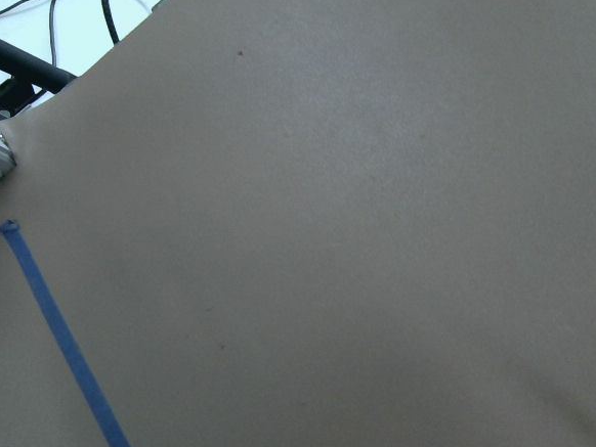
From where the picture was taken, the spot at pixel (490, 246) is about 22.8cm away.
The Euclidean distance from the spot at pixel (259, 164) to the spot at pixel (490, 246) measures 13.1cm.
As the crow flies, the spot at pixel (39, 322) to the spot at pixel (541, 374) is 26.8cm.
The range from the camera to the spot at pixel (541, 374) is 20.5cm.
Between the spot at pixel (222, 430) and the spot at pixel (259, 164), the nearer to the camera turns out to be the spot at pixel (222, 430).
